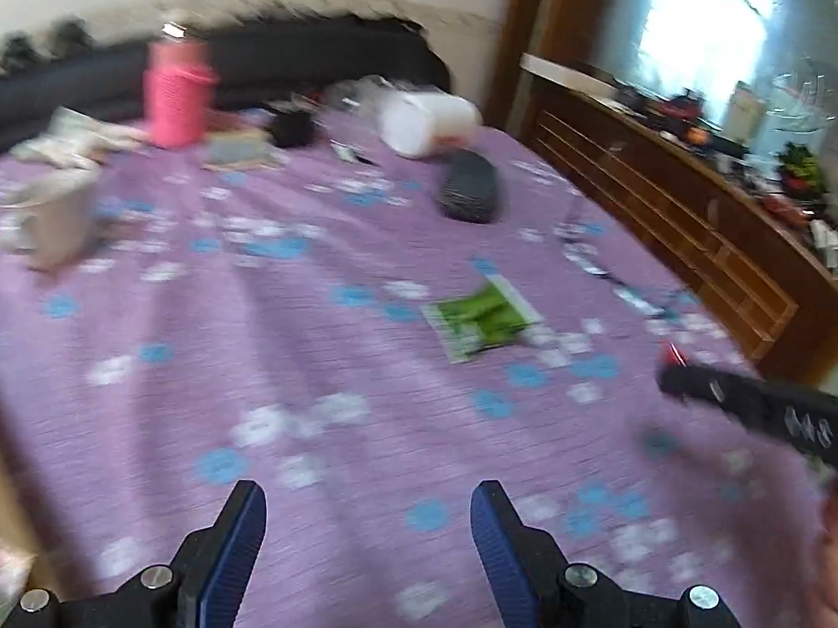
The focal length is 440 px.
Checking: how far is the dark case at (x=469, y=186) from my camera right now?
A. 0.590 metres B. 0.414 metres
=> B
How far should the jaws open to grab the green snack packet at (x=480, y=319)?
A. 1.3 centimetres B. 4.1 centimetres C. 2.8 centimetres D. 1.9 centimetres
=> B
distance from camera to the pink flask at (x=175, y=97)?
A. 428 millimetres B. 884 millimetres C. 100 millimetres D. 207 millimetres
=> A
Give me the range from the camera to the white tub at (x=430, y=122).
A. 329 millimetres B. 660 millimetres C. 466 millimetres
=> C
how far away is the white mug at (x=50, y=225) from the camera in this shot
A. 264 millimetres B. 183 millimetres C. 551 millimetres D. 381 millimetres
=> A
